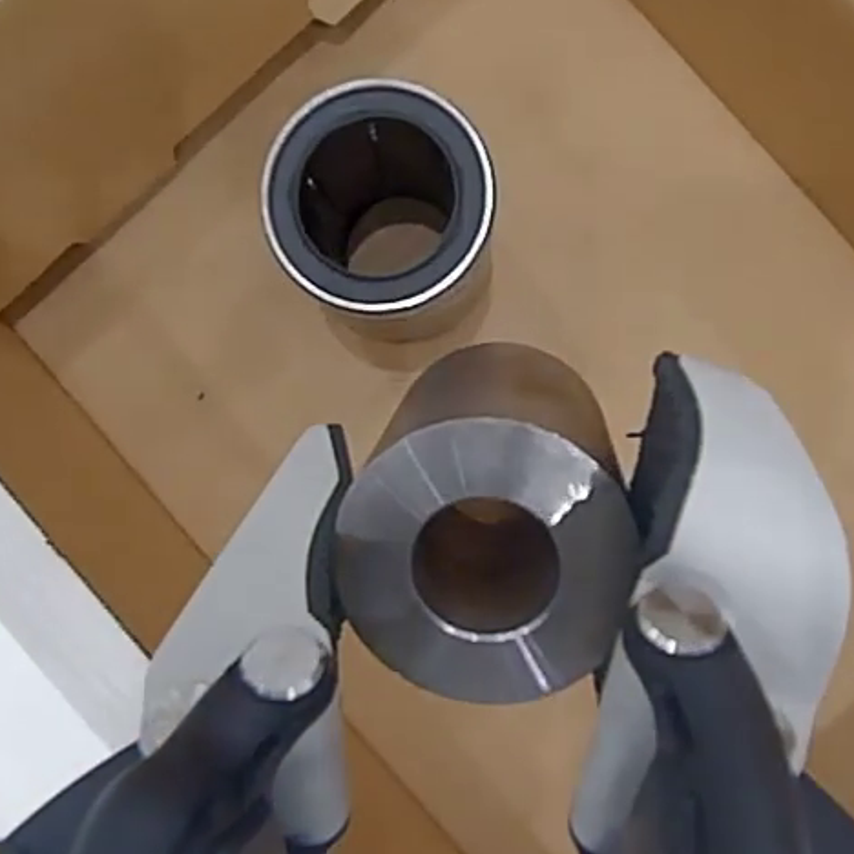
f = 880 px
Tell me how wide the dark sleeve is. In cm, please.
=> The dark sleeve: about 5.1cm.
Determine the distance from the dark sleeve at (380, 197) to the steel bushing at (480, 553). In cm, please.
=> I get 13.9cm.
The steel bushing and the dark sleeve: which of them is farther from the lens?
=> The dark sleeve is farther.
